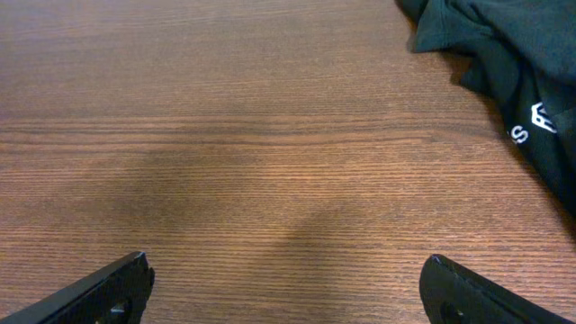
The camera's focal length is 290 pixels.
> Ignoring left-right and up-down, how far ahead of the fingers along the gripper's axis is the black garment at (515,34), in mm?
144 mm
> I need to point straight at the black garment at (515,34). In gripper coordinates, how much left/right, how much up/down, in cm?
right 15.6 cm; up 6.8 cm
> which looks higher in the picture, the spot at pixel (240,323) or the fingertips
the fingertips
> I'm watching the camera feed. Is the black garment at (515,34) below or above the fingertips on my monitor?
above
